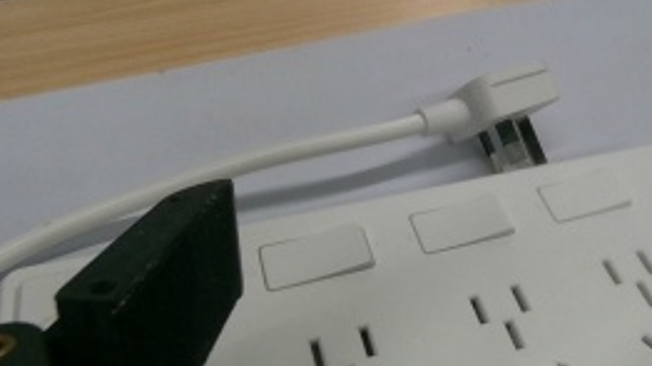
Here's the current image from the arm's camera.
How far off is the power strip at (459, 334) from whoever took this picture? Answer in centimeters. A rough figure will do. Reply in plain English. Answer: From where the picture was taken, the power strip at (459, 334) is about 14 cm away.
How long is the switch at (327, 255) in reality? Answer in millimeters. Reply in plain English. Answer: From one end to the other, the switch at (327, 255) is roughly 29 mm.
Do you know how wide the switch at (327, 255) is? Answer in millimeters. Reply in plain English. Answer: To grasp the switch at (327, 255), the gripper must open about 13 mm.
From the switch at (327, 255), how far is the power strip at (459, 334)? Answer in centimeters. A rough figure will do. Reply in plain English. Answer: Between the switch at (327, 255) and the power strip at (459, 334), the distance is 4 cm.
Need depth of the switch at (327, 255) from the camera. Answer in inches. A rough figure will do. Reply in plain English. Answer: In camera coordinates, the switch at (327, 255) has a depth of 6 in.
